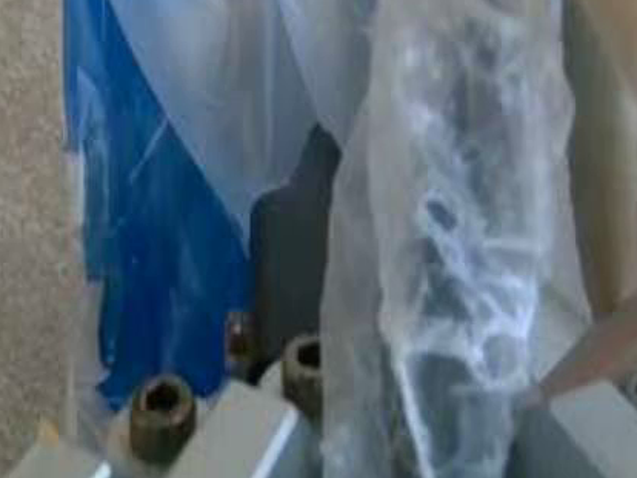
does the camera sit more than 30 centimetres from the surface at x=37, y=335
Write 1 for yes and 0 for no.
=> 1
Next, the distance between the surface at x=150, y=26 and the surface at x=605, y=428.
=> ~12.0 centimetres.
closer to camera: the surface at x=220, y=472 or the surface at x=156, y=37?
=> The surface at x=220, y=472.
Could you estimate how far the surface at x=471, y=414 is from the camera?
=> ~9.5 centimetres.
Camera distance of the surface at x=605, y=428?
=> ~9.2 centimetres.
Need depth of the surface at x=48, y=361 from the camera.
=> ~43.4 centimetres.
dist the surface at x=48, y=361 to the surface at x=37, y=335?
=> ~1.4 centimetres.
